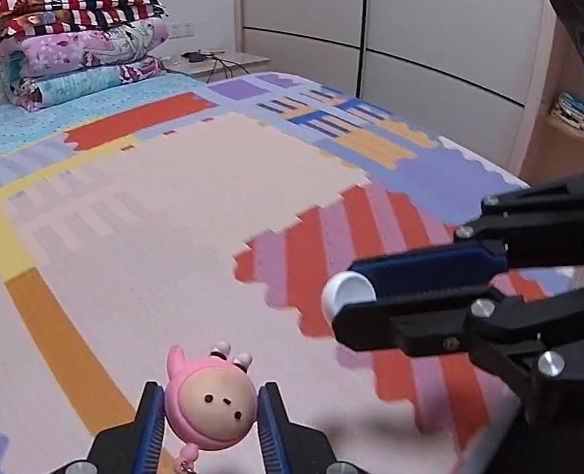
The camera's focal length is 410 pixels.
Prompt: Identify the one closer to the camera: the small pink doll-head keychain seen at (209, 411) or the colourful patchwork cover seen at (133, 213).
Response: The small pink doll-head keychain

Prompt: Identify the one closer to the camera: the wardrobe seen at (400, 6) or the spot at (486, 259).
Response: The spot at (486, 259)

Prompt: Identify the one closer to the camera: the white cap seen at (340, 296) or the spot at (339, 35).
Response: The white cap seen at (340, 296)

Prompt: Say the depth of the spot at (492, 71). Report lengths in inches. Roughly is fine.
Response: 57 inches

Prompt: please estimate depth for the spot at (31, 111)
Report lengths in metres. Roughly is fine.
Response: 1.23 metres

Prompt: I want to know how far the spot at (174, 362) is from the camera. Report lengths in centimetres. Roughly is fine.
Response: 12 centimetres

